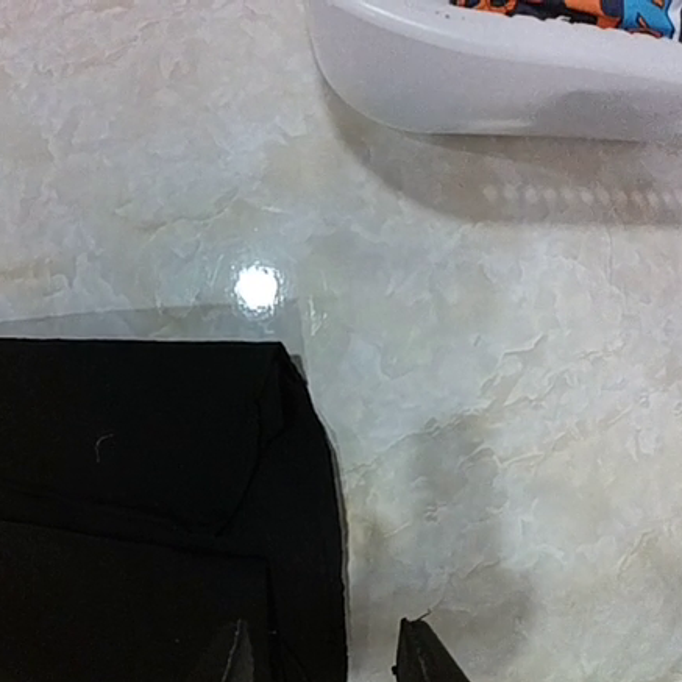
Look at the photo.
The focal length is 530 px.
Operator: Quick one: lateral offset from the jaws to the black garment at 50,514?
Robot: 16.2 cm left
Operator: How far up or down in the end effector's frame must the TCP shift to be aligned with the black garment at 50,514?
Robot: 11.1 cm down
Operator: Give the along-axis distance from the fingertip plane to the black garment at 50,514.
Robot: 16.3 cm
